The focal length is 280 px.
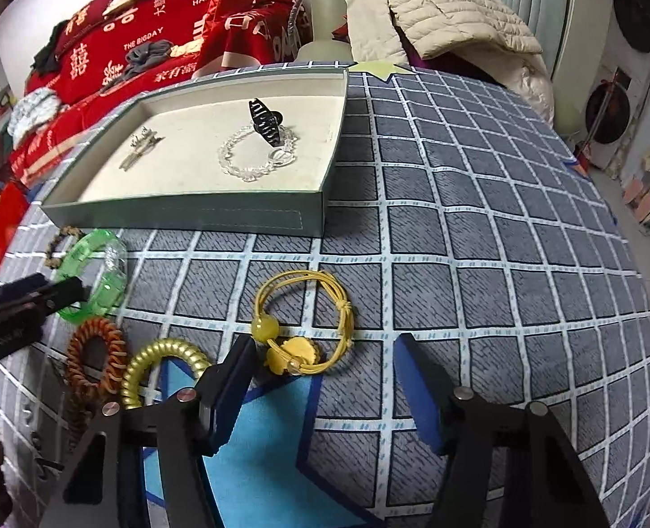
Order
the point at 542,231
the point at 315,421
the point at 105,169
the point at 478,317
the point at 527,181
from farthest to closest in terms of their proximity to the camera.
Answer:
the point at 105,169
the point at 527,181
the point at 542,231
the point at 478,317
the point at 315,421

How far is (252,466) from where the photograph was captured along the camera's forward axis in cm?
9.4

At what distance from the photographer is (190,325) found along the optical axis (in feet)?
0.43

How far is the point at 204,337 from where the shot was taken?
5.05 inches

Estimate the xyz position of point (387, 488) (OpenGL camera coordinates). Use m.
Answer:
(0.027, -0.097, -0.087)

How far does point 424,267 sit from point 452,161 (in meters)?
0.12

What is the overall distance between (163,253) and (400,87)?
323 mm

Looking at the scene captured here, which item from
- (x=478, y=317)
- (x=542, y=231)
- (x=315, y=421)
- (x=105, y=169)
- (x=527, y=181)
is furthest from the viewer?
(x=105, y=169)

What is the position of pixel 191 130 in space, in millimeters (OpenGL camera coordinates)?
(-141, 143, -243)

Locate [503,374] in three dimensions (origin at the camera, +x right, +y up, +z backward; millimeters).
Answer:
(91, -55, -110)

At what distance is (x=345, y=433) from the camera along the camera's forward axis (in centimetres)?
10.3

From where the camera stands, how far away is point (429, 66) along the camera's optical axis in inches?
18.12

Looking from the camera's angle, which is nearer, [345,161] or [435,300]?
[435,300]

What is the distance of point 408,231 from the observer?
15.9 centimetres

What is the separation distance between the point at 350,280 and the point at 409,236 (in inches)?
1.83

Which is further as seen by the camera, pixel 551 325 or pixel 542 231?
pixel 542 231

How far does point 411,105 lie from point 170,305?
295 millimetres

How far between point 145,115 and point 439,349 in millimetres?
429

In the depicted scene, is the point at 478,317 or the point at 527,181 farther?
the point at 527,181

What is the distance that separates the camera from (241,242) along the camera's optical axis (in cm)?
16.0

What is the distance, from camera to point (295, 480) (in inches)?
3.59

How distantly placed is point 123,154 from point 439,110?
36.5 centimetres

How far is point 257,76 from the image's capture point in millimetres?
254
